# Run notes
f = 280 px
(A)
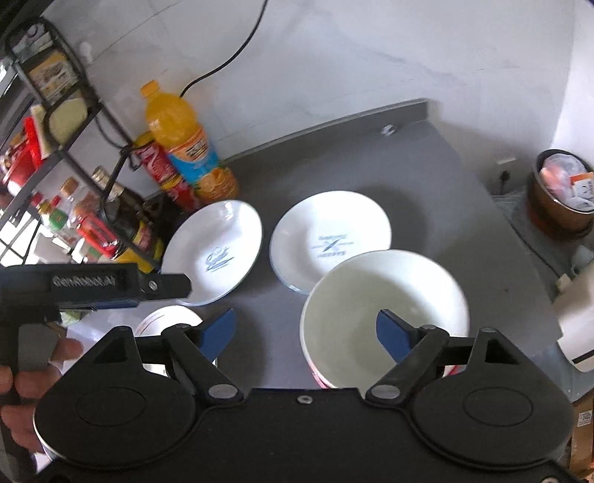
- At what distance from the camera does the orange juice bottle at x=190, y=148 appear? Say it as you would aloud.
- forty-one centimetres
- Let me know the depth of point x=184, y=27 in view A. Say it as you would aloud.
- thirty centimetres
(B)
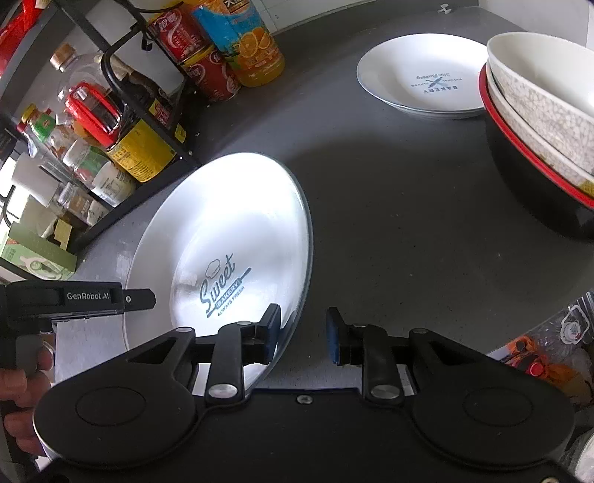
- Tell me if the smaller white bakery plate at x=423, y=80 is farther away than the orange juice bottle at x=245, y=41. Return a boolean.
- false
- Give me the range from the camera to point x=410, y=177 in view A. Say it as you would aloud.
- forty-four centimetres
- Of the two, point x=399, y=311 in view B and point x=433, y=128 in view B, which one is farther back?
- point x=433, y=128 in view B
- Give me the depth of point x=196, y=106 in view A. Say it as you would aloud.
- forty-three centimetres
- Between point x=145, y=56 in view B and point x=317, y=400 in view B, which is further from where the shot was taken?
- point x=145, y=56 in view B
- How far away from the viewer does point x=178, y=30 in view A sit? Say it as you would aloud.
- thirty-one centimetres
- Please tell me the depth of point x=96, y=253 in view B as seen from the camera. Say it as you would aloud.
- thirty-seven centimetres
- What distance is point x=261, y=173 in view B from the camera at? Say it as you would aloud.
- eighteen centimetres
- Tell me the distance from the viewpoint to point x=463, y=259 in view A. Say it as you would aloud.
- thirty-four centimetres
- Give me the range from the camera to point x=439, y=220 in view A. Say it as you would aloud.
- thirty-eight centimetres
